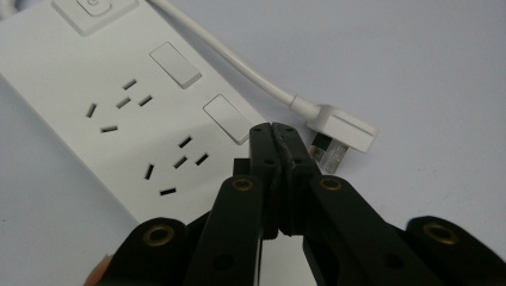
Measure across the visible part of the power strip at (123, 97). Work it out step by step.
Physical size ≈ 8.4 cm
Edges: (70, 148), (184, 41)
Size in pixels = √((184 - 70)² + (148 - 41)²) = 156 px
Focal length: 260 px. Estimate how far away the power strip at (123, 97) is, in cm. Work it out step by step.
Depth = focal length · physical size / size in pixels = 260 · 8.4 / 156 = 14.0 cm
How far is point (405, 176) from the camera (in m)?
0.185
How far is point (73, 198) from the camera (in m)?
0.141
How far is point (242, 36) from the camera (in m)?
0.191
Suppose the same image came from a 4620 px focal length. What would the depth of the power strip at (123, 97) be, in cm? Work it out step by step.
Depth = focal length · physical size / size in pixels = 4620 · 8.4 / 156 = 248.8 cm
